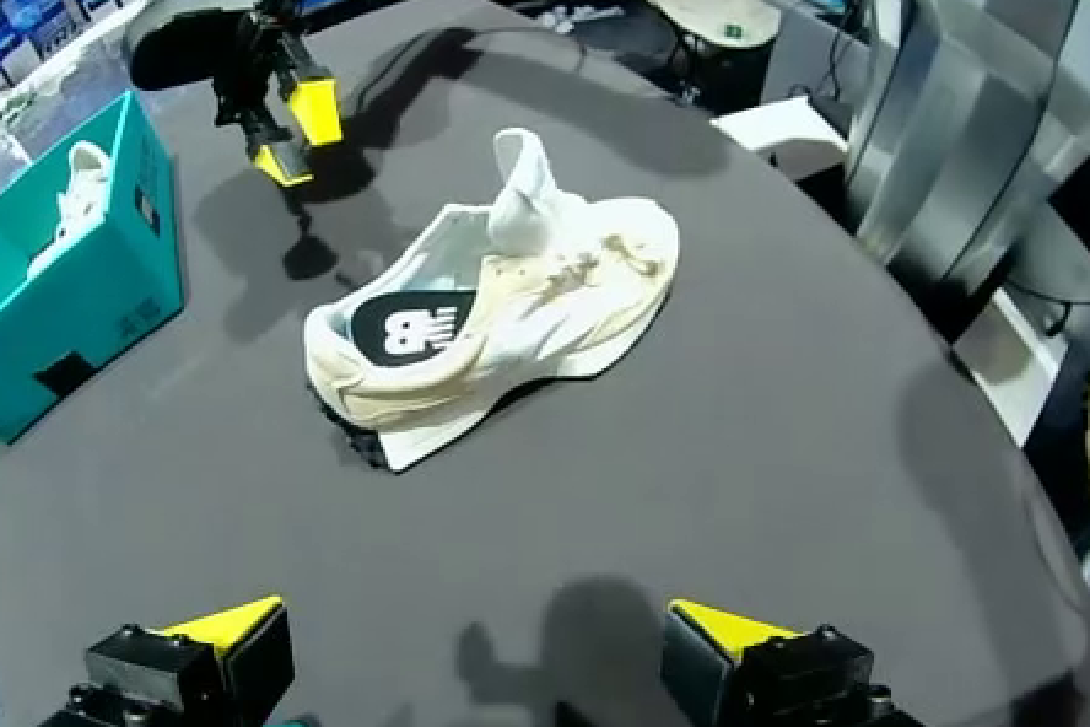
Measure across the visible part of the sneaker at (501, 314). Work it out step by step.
Physical size: about 13.7 cm
Endpoints: (422, 232), (564, 379)
Apparent size = sqrt((564 - 422)^2 + (379 - 232)^2) = 204 px
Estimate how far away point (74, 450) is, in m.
0.39
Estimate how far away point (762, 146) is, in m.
0.80
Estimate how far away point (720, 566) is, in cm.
30.4
